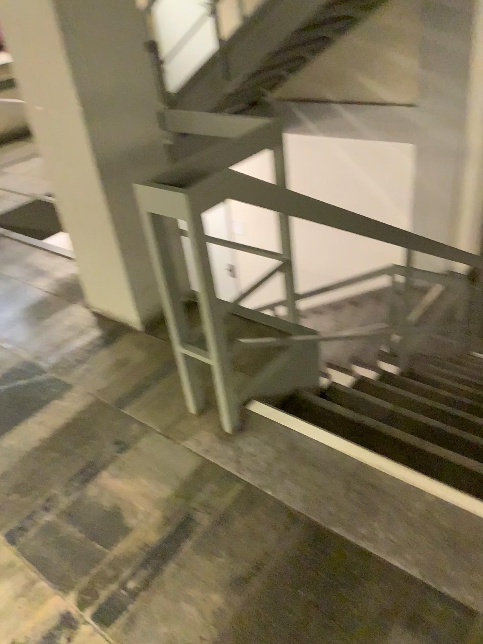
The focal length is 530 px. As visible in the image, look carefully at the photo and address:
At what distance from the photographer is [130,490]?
1739 millimetres

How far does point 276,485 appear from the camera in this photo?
169 centimetres

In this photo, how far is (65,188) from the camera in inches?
91.4

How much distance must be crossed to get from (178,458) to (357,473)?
1.96 feet

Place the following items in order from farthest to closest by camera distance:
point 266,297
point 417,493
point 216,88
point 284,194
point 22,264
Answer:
point 216,88
point 22,264
point 266,297
point 284,194
point 417,493

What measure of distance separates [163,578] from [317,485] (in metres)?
0.53

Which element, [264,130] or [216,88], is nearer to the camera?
[264,130]

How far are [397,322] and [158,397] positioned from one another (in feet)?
5.14

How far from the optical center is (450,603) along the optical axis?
4.36 feet

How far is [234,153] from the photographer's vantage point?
1803 millimetres

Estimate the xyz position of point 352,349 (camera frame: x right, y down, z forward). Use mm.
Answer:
(573, 177, 2738)

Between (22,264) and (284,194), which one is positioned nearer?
(284,194)

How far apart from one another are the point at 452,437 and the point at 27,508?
1.61m

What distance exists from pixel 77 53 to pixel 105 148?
35 centimetres

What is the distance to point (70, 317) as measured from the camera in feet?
8.85

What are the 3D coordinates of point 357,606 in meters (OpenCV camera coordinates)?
(0.29, 0.73, 1.35)

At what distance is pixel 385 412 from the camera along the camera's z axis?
2387 millimetres

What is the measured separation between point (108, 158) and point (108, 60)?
0.36 meters

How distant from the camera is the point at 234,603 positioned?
139 centimetres

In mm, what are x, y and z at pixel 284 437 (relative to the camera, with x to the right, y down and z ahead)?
(153, 428, 1865)

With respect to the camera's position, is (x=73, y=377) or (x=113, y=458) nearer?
(x=113, y=458)

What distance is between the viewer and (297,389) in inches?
91.6

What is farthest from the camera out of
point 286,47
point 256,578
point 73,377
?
point 286,47
